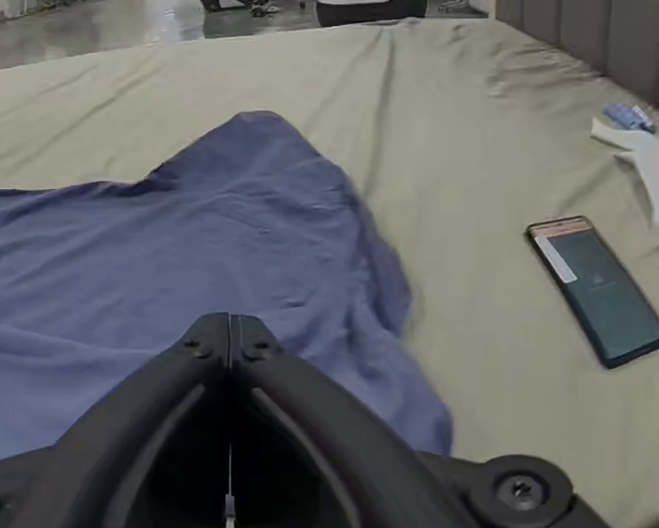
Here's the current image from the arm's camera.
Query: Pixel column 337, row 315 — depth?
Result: 32.2 centimetres.
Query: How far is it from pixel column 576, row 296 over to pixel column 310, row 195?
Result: 26.7 centimetres.
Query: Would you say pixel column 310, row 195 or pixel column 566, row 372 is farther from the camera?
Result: Pixel column 310, row 195.
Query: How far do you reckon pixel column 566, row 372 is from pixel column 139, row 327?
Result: 32.6 centimetres.
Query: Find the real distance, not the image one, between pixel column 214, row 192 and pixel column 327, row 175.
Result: 12.1 centimetres.
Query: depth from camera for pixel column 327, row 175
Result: 44.1 centimetres.
